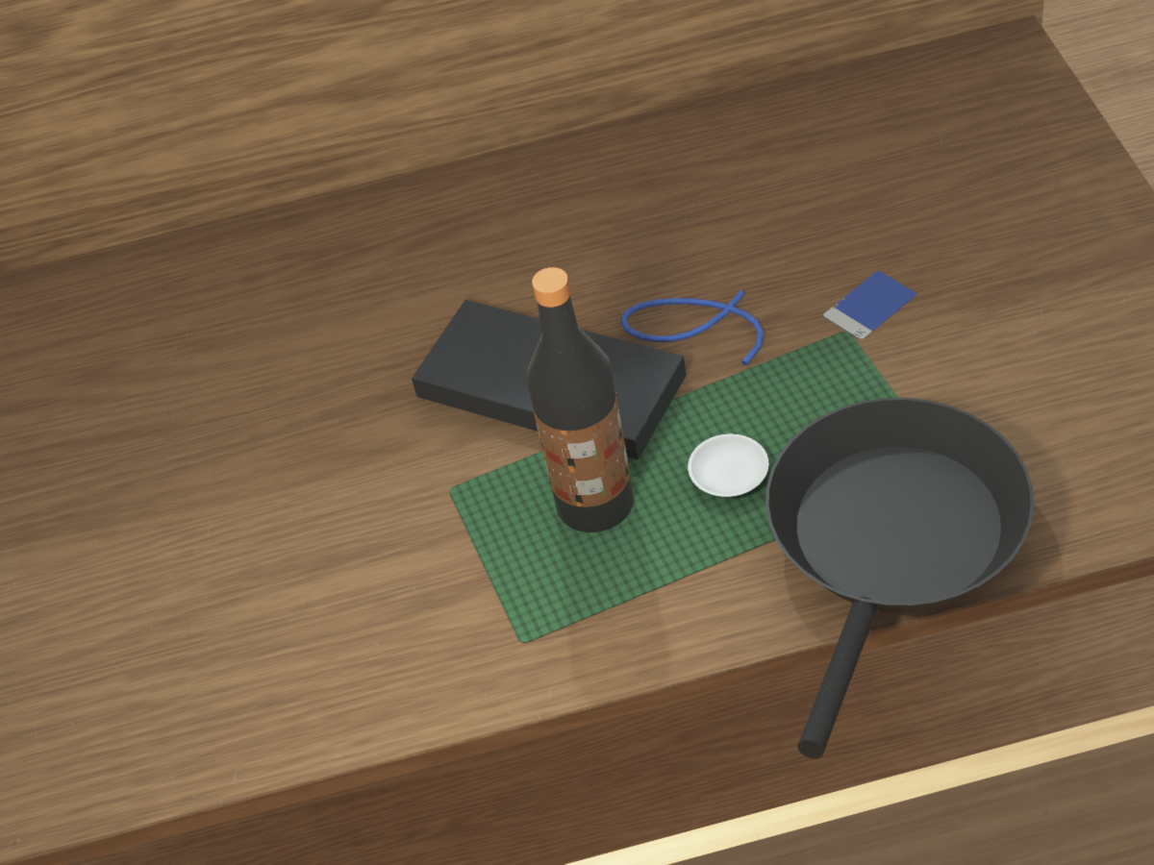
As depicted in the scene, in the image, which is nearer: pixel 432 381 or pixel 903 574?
pixel 903 574

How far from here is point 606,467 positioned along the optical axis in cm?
162.6

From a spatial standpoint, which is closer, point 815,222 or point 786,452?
point 786,452

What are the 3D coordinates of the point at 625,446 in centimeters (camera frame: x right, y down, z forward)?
(4.7, 1.4, 173.1)

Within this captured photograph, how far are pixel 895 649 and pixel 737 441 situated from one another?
0.65 m

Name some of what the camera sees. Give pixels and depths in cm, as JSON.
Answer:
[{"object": "bowl", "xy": [728, 465], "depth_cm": 171.6}]

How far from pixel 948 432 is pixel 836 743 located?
640 mm

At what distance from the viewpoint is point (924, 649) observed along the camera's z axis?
2261 millimetres

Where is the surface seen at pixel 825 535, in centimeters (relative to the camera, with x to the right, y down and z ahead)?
(23.0, 9.6, 164.6)

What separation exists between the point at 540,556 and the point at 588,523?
0.06 meters

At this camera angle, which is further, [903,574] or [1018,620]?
[1018,620]

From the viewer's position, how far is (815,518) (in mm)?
1661

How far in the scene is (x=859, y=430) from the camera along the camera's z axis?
1.70 metres

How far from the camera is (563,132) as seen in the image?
6.820ft

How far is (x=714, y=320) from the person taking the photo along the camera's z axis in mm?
1843

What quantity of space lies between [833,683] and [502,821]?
2.678ft

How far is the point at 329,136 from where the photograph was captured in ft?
6.60

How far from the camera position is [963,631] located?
7.446ft
